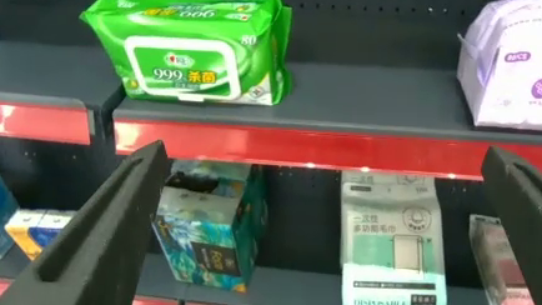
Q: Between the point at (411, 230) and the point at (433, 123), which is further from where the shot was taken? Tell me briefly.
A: The point at (411, 230) is farther.
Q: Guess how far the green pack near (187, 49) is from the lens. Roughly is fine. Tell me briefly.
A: 41 cm.
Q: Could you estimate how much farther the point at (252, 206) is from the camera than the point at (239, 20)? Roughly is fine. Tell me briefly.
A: Roughly 30 cm farther from the camera.
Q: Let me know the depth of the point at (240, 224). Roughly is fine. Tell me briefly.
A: I'd say 64 cm.
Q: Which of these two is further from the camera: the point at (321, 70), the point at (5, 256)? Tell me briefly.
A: The point at (5, 256) is deeper.
